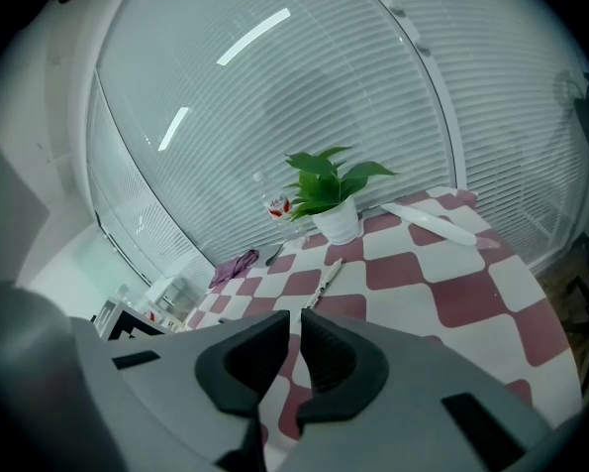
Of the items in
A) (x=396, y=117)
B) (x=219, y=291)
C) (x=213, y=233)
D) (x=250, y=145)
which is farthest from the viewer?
(x=213, y=233)

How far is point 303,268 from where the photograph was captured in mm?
336

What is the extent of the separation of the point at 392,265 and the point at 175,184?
0.816 metres

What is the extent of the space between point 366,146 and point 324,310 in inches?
14.71

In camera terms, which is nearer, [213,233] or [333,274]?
[333,274]

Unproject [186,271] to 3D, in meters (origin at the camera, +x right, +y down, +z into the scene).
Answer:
(-0.827, 0.269, 0.993)

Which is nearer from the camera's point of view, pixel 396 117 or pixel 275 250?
pixel 396 117

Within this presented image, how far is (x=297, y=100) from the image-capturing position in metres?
0.289

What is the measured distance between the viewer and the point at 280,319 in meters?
0.090

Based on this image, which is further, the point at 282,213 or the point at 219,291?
the point at 219,291

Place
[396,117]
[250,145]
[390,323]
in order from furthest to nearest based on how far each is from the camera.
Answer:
[250,145] → [396,117] → [390,323]

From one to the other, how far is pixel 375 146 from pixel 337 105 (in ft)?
0.439

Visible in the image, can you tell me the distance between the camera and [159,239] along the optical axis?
2.790 feet

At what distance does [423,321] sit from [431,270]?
0.257 feet

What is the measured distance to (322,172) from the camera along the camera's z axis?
237mm

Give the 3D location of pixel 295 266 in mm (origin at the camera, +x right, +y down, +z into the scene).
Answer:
(2, 74, 361)

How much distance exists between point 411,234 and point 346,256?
0.431 feet

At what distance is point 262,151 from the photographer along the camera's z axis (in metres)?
0.390

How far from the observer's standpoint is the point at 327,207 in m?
0.275

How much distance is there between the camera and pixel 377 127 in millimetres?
277

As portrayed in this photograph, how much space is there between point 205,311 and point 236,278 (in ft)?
0.489

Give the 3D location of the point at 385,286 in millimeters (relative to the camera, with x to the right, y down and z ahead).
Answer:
(133, 74, 193)

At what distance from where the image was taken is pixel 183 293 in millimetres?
1393
